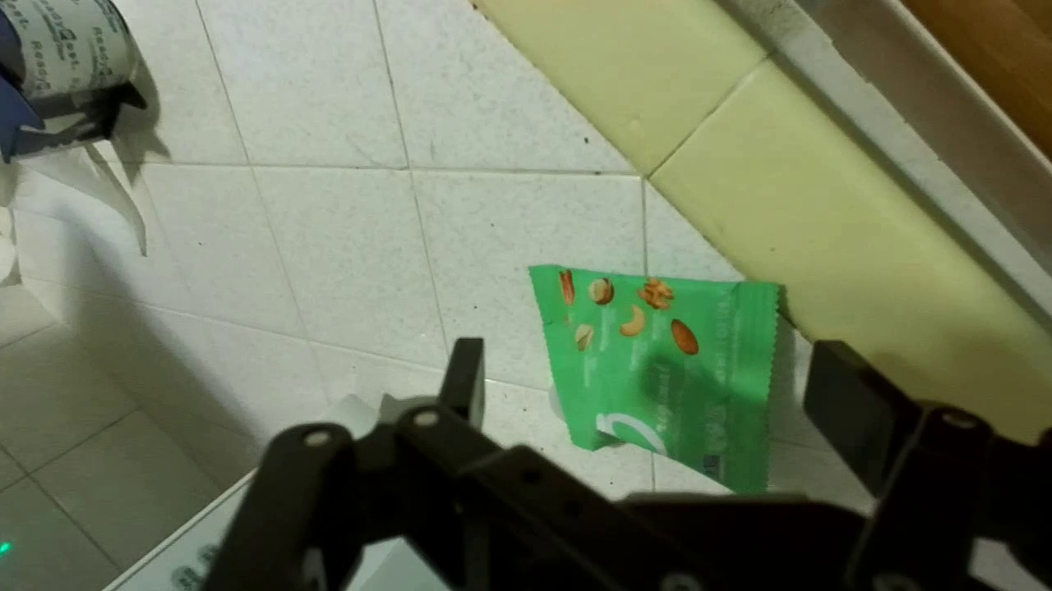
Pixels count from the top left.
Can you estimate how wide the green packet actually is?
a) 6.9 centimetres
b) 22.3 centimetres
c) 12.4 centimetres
a
